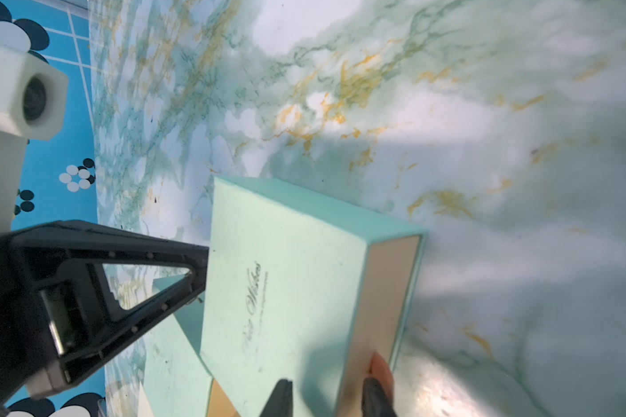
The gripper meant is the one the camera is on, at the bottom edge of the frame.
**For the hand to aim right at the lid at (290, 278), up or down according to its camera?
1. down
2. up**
2

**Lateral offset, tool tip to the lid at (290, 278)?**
left by 1.0 centimeters

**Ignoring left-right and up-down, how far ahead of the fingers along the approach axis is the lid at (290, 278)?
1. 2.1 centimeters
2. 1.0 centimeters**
1

